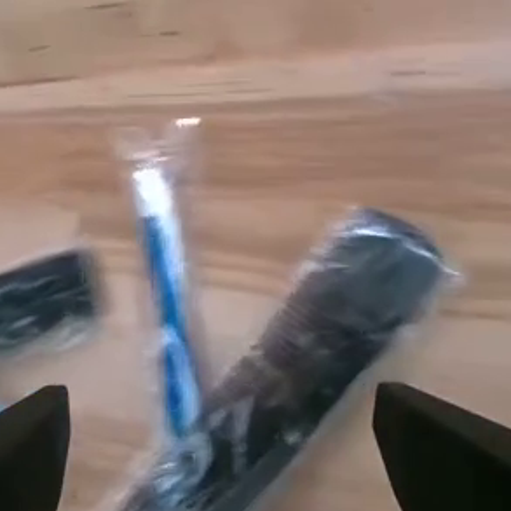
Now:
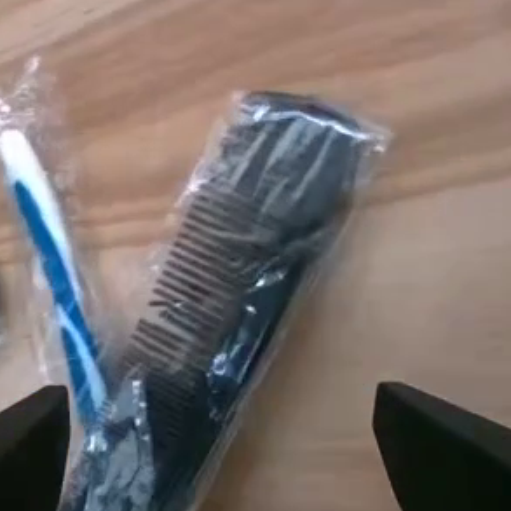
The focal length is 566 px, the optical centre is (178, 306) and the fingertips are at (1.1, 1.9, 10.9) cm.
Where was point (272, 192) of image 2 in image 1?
[370, 290]
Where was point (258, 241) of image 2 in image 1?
[350, 324]
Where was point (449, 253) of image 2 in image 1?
[491, 365]
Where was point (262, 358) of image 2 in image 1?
[335, 407]
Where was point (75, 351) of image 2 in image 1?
[176, 367]
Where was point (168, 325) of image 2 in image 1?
[265, 367]
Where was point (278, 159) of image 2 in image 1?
[380, 267]
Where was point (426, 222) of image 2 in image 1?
[480, 339]
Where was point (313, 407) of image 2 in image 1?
[364, 449]
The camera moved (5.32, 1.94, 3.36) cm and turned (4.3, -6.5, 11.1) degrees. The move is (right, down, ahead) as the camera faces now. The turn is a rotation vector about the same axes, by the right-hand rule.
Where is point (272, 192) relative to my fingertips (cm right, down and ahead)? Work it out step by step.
Same point in image 1: (370, 290)
Lens distortion: small
Corrected for the turn = (370, 290) rotated by (-4.3, 6.5, -11.1) degrees = (441, 288)
Disparity in x = 441 - 272 = 169 px
Pixels from centre = 441 - 178 = 263 px
Depth = (focal length × move right - pixels from centre × move ahead) / disparity = (566 × 5.32 - 263 × 3.36) / 169 = (3011.12 - 883.68) / 169 = 2127.44 / 169 = 12.6 cm
Right of the camera = (x - centre x) × depth / focal length = (272 - 178) × 12.6 / 566 = 2.1 cm
Down from the camera = (y - centre y) × depth / focal length = (192 - 306) × 12.6 / 566 = -2.5 cm
Offset = (right, down, depth) - fingertips = (2.1, -2.5, 12.6) - (1.1, 1.9, 10.9) = (1.0, -4.4, 1.7) cm
If I closed now, would that point be between the fingertips? no
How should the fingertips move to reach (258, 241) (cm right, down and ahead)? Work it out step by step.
Same point in image 1: (350, 324)
Lens distortion: small
Corrected for the turn = (350, 324) rotated by (-4.3, 6.5, -11.1) degrees = (428, 327)
Disparity in x = 428 - 258 = 170 px
Pixels from centre = 428 - 178 = 250 px
Depth = (focal length × move right - pixels from centre × move ahead) / disparity = (566 × 5.32 - 250 × 3.36) / 170 = (3011.12 - 840) / 170 = 2171.12 / 170 = 12.8 cm
Right of the camera = (x - centre x) × depth / focal length = (258 - 178) × 12.8 / 566 = 1.8 cm
Down from the camera = (y - centre y) × depth / focal length = (241 - 306) × 12.8 / 566 = -1.5 cm
Offset = (right, down, depth) - fingertips = (1.8, -1.5, 12.8) - (1.1, 1.9, 10.9) = (0.7, -3.4, 1.9) cm
If I closed now, would that point be between the fingertips? no
